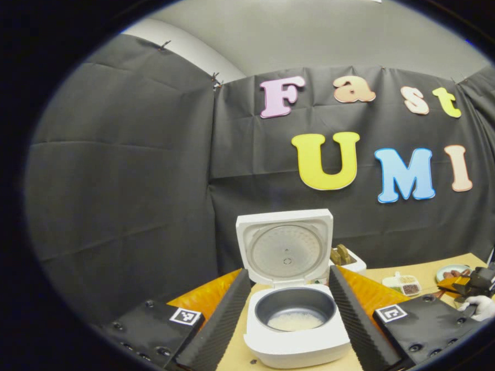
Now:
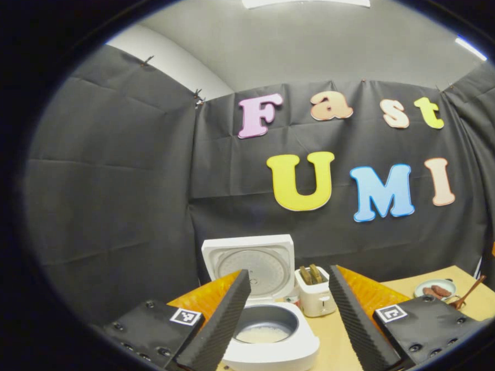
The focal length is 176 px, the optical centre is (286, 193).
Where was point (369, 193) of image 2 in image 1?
[393, 175]
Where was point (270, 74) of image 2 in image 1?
[285, 59]
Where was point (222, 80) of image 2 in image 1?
[237, 67]
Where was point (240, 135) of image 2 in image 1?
[262, 114]
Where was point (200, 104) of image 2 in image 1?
[218, 86]
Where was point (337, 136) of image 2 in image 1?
[360, 119]
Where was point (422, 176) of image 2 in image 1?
[442, 161]
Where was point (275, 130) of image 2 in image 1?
[298, 110]
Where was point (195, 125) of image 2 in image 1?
[214, 106]
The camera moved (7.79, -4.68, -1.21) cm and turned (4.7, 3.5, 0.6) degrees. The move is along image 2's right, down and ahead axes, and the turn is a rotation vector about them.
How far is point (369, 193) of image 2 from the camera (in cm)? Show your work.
In image 1: (393, 175)
Lens distortion: too large to triangulate
Depth by eye: about 85.6 cm
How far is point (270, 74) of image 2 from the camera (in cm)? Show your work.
In image 1: (285, 59)
Lens distortion: too large to triangulate
Depth by eye: about 211.4 cm
